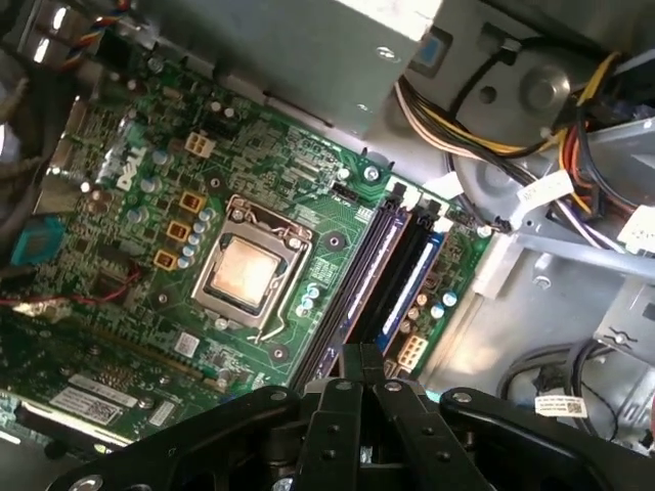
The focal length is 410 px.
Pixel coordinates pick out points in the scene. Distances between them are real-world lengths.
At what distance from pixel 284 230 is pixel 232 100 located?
3.01 inches

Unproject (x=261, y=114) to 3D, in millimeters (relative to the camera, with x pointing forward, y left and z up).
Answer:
(222, 37, 75)

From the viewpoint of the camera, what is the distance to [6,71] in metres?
0.140

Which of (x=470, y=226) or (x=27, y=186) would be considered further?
(x=470, y=226)

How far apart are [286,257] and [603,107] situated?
0.164 metres

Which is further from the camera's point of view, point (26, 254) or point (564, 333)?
point (564, 333)

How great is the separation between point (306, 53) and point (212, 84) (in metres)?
0.112

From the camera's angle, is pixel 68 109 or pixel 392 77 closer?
pixel 392 77

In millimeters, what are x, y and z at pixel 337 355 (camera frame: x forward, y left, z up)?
(217, -5, -57)

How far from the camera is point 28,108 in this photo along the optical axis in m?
0.154

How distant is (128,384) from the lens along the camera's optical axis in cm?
20.2

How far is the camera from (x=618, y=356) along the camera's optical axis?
0.256m

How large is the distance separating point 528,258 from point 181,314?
0.213 m

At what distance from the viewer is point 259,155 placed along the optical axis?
8.86 inches

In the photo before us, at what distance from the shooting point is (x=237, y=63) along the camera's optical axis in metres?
0.195

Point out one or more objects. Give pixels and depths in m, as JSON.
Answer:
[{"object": "socket", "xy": [248, 268], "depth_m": 0.229}, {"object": "ram", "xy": [408, 274], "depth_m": 0.214}, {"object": "green board", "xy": [134, 257], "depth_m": 0.233}]

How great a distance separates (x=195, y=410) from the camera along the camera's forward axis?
0.207 m

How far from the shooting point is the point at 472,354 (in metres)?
0.258
